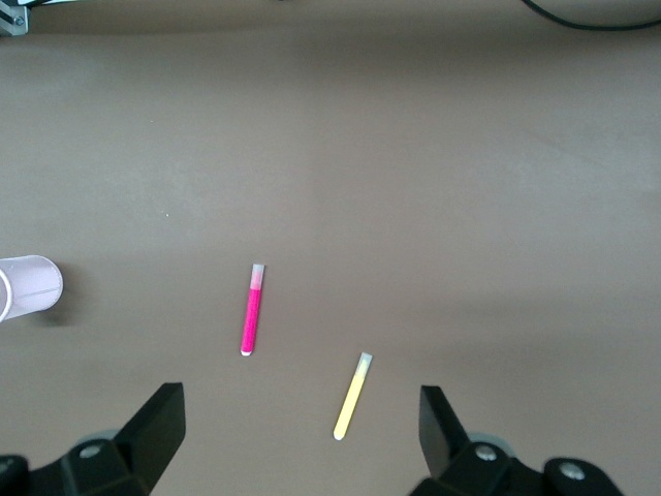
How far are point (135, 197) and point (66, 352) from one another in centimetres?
25.2

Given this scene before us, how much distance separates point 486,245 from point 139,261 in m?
0.502

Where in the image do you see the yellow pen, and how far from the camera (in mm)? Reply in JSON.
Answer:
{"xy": [352, 397], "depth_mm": 581}

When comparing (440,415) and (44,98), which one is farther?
(44,98)

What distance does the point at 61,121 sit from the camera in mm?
571

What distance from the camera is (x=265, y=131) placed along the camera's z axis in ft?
1.867

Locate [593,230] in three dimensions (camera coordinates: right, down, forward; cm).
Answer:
(37.5, -2.7, 57.1)

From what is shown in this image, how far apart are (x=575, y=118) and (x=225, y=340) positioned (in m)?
0.596

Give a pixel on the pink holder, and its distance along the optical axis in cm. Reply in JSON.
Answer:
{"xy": [32, 287], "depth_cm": 51.8}

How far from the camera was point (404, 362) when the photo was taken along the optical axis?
0.580 m

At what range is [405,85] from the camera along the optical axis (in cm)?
56.5

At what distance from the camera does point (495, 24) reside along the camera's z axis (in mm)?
562

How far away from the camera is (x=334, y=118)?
0.568 metres

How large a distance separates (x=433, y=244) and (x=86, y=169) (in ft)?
1.680

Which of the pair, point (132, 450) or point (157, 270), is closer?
point (132, 450)

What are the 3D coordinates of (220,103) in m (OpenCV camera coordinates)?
(-0.161, -0.208, 0.568)

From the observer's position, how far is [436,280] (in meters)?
0.575

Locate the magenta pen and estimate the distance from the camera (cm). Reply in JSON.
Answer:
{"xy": [252, 309], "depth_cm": 57.4}

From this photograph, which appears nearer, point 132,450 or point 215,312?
point 132,450

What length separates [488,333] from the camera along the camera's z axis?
57.8 centimetres
